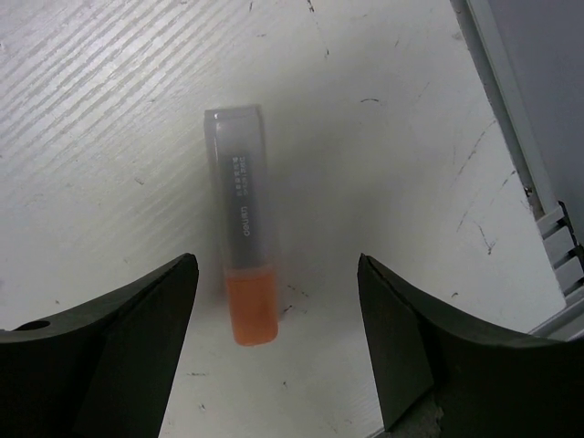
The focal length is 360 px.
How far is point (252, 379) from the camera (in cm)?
21.5
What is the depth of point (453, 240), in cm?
20.5
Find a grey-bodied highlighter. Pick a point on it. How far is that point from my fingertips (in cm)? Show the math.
Where the fingertips would meet: pixel (277, 264), depth: about 14.9 cm
Grey-bodied highlighter: pixel (242, 264), depth: about 16.8 cm
Forward = object depth - fingertip depth = 16.8 - 14.9 = 1.9 cm
Right of the fingertips: about -1.7 cm
Down from the fingertips: about 0.2 cm
Straight-line distance = sqrt(forward^2 + right^2 + down^2) = sqrt(1.9^2 + (-1.7)^2 + 0.2^2) = 2.6 cm
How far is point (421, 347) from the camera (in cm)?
8.0
